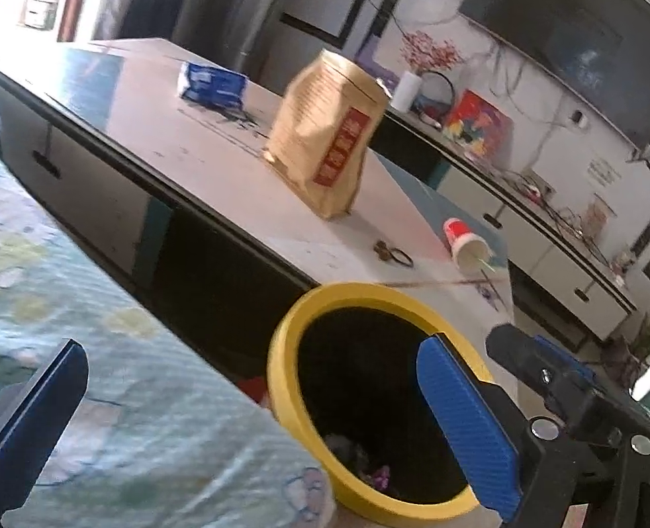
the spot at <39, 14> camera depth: 185.0 centimetres
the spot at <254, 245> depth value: 57.7 centimetres
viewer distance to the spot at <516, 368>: 17.0 centimetres
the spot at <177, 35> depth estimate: 174.4 centimetres
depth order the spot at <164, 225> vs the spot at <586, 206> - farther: the spot at <586, 206>
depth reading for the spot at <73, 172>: 66.2 centimetres
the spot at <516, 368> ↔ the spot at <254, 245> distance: 45.6 centimetres
